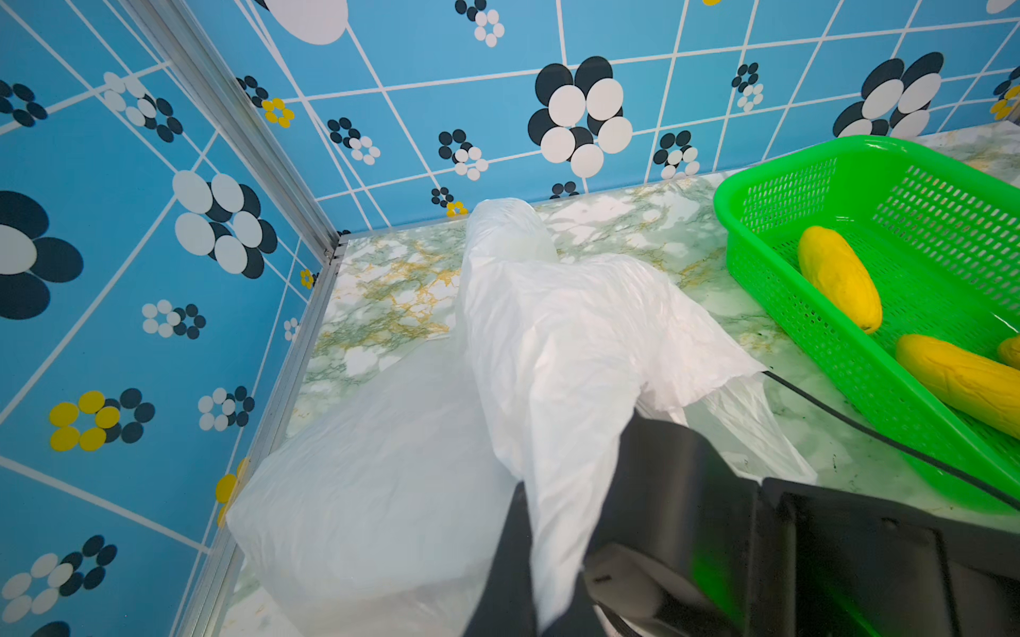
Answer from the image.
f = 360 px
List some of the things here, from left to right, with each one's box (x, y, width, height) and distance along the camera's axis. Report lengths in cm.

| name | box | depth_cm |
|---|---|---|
| green plastic basket | [715, 136, 305, 375] | 41.1 |
| yellow vegetable | [798, 226, 84, 108] | 38.5 |

